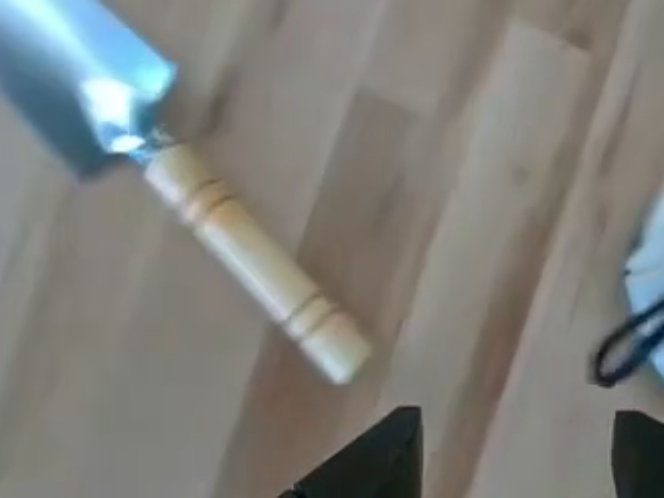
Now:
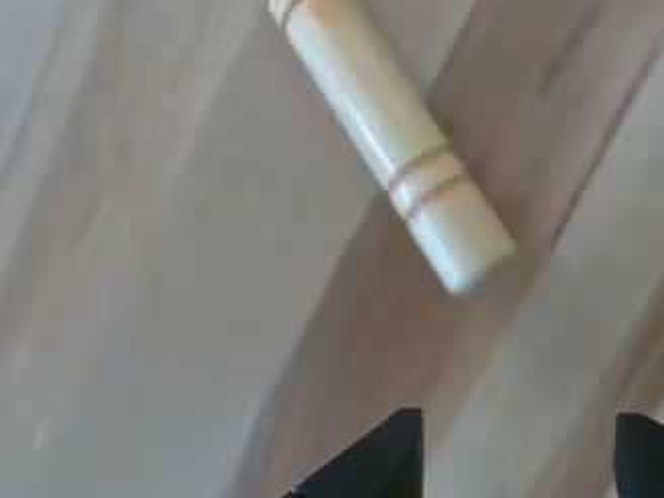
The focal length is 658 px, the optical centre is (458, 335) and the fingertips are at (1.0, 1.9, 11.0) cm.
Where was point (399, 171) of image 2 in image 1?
[292, 313]
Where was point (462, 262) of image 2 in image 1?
[343, 364]
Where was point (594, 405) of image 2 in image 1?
[446, 440]
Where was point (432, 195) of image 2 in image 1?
[317, 325]
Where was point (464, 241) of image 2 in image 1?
[343, 351]
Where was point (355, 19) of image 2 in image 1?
[247, 221]
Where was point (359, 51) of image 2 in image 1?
[253, 241]
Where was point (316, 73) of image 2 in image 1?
[223, 258]
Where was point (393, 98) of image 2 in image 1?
[281, 267]
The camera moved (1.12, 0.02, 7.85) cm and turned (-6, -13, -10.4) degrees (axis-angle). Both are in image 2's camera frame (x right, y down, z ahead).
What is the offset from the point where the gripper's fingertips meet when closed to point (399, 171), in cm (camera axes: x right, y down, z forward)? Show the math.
Match in image 1: (292, 313)
Lens distortion: small
Without the rotation = (292, 313) rotated by (6, 13, 10.4) degrees = (456, 229)
Disparity in y = 229 - 171 = 58 px
Pixels from centre = 229 - 335 = -106 px
Depth = (focal length · move down - pixels from centre · move ahead) / disparity = (658 · 0.02 - (-106) · 7.85) / 58 = (13.16 - (-832.1)) / 58 = 845.26 / 58 = 14.6 cm
Right of the camera = (x - centre x) · depth / focal length = (399 - 458) · 14.6 / 658 = -1.3 cm
Down from the camera = (y - centre y) · depth / focal length = (171 - 335) · 14.6 / 658 = -3.6 cm
Offset = (right, down, depth) - fingertips = (-1.3, -3.6, 14.6) - (1.0, 1.9, 11.0) = (-2.3, -5.5, 3.6) cm
Would the fingertips close on that exact spot? no
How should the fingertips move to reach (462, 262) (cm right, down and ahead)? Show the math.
Match in image 1: (343, 364)
Lens distortion: small
Without the rotation = (343, 364) rotated by (6, 13, 10.4) degrees = (496, 288)
Disparity in x = 496 - 462 = 34 px
Pixels from centre = 496 - 458 = 38 px
Depth = (focal length · move right - pixels from centre · move ahead) / disparity = (658 · 1.12 - 38 · 7.85) / 34 = (736.96 - 298.3) / 34 = 438.66 / 34 = 12.9 cm
Right of the camera = (x - centre x) · depth / focal length = (462 - 458) · 12.9 / 658 = 0.1 cm
Down from the camera = (y - centre y) · depth / focal length = (262 - 335) · 12.9 / 658 = -1.4 cm
Offset = (right, down, depth) - fingertips = (0.1, -1.4, 12.9) - (1.0, 1.9, 11.0) = (-0.9, -3.3, 1.9) cm
Would the fingertips close on that exact spot? no
